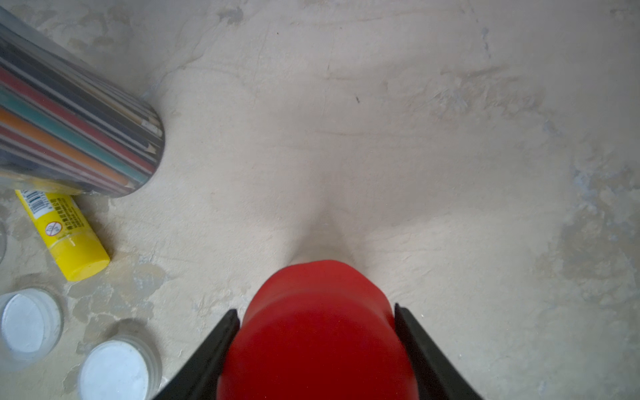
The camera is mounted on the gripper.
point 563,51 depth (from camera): 18 cm
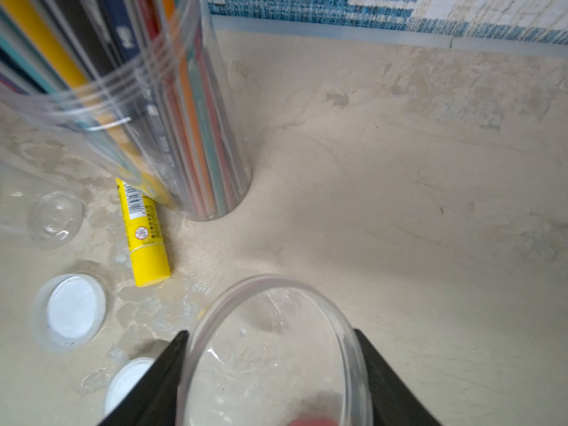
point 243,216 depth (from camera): 21 cm
